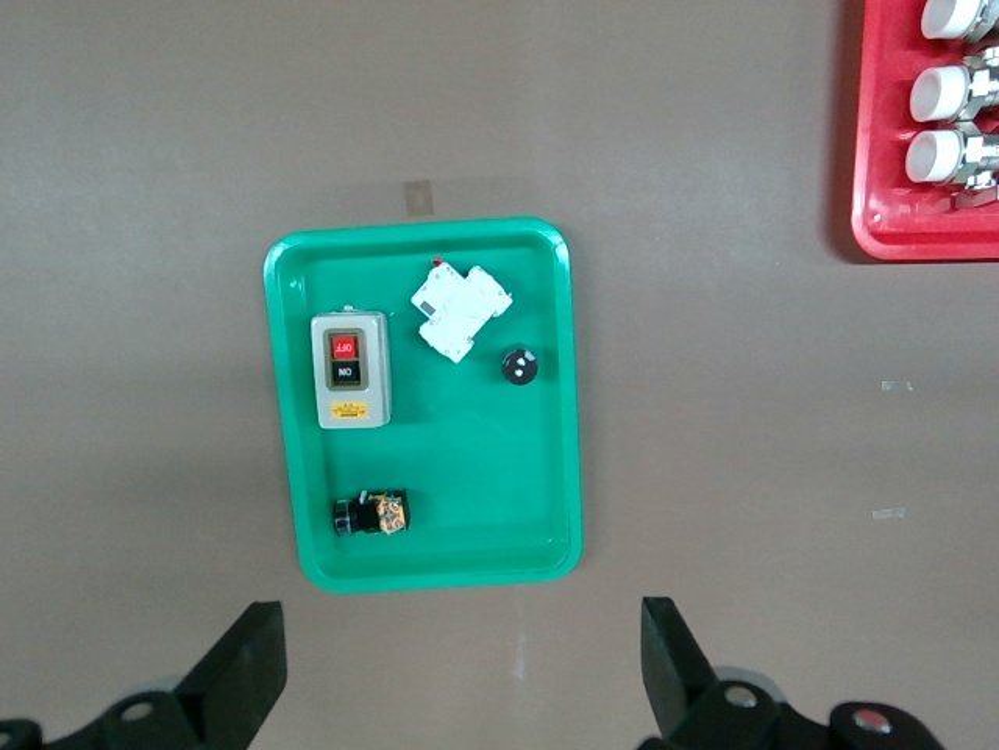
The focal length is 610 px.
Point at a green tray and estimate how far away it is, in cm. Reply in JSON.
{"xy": [562, 469], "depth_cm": 54.6}
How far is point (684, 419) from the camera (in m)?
0.567
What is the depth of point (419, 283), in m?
0.542
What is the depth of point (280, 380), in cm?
52.7
